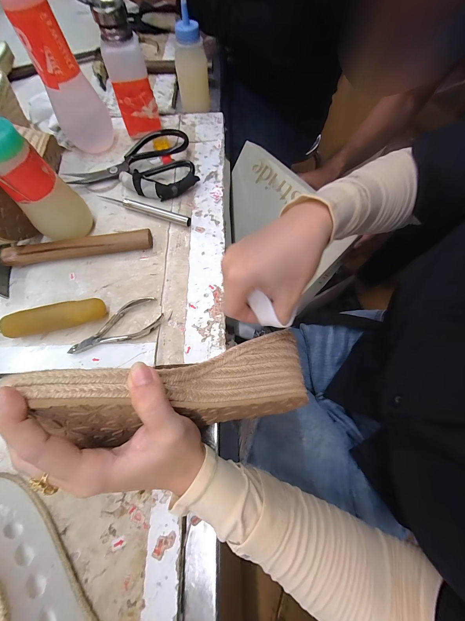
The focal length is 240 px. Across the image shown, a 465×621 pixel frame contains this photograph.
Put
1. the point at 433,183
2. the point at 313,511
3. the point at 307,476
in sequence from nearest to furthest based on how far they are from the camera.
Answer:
the point at 313,511, the point at 433,183, the point at 307,476

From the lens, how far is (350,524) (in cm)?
21.7

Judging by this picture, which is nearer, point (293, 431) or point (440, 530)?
point (440, 530)

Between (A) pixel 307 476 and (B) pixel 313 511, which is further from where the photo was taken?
(A) pixel 307 476

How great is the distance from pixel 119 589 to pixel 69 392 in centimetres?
16.9

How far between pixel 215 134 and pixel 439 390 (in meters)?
0.45

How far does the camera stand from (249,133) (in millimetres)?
776

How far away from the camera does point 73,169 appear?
15.12 inches

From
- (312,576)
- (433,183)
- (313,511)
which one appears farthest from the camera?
(433,183)

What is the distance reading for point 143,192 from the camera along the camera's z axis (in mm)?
341

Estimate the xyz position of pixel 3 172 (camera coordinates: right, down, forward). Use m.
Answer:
(-0.218, -0.131, 0.232)

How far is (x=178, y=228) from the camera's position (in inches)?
12.76

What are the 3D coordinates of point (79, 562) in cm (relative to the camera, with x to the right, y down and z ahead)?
(-12.1, 20.0, 19.4)

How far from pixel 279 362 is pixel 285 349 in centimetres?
1.7

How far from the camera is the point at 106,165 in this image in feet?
1.21

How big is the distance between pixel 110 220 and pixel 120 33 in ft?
0.72

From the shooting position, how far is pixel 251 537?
7.13 inches

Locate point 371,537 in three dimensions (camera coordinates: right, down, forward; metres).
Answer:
(0.121, 0.197, 0.212)

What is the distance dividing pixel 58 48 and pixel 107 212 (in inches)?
7.14

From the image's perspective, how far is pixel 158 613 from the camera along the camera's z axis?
0.18 meters

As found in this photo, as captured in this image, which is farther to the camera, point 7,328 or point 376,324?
point 376,324

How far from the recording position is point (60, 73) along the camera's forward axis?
0.984ft

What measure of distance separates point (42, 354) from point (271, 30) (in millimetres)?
761
